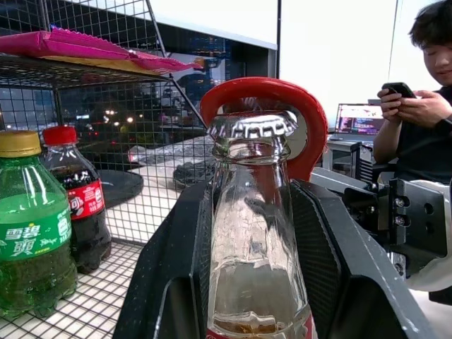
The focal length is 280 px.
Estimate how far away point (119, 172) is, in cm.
67.8
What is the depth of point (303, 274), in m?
0.08
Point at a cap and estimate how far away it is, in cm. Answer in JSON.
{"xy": [18, 144], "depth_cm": 21.8}
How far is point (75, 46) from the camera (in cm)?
17.0
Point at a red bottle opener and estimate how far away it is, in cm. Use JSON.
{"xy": [231, 91], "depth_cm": 9.4}
